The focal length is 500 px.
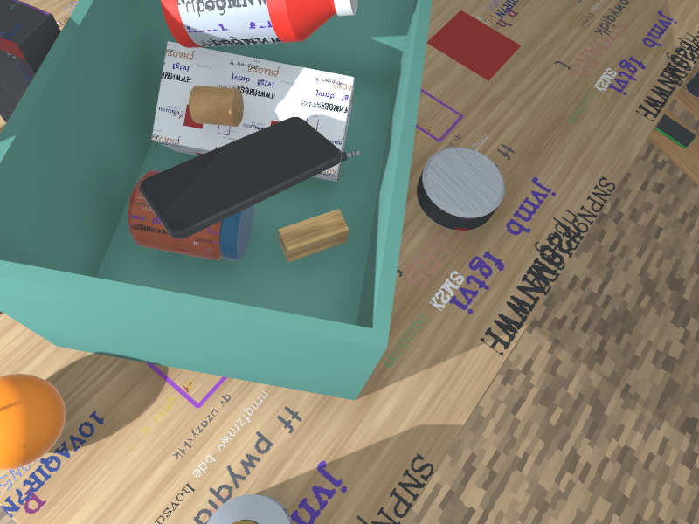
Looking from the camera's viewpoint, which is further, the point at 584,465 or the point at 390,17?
the point at 584,465

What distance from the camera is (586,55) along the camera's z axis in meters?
0.647

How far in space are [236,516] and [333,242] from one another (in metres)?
0.255

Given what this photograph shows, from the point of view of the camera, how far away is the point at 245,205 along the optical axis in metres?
0.373

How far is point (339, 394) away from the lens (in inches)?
16.54

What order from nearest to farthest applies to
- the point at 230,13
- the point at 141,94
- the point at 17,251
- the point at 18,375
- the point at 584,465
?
the point at 17,251
the point at 18,375
the point at 230,13
the point at 141,94
the point at 584,465

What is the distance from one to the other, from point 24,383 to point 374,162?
0.372m

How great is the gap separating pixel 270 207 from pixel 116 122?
0.156 meters

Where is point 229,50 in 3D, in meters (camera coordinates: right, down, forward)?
(-0.141, -0.248, 0.587)

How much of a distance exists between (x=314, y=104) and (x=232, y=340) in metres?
0.242

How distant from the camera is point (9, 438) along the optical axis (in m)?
0.344

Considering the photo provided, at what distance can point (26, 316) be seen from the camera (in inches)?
13.76

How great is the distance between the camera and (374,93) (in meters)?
0.581

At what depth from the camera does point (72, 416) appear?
1.335 ft

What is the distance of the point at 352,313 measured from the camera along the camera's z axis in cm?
46.4

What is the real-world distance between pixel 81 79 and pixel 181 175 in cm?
10.0

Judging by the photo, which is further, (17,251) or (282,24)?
(282,24)

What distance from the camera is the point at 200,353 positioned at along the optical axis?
0.366m

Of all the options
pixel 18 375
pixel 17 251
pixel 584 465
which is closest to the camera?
pixel 17 251

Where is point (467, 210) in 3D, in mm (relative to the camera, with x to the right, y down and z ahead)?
(114, -50, 486)

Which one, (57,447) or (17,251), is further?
(57,447)

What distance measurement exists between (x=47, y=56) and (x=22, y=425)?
0.257m

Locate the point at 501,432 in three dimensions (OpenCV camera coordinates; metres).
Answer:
(0.361, 0.404, 1.185)
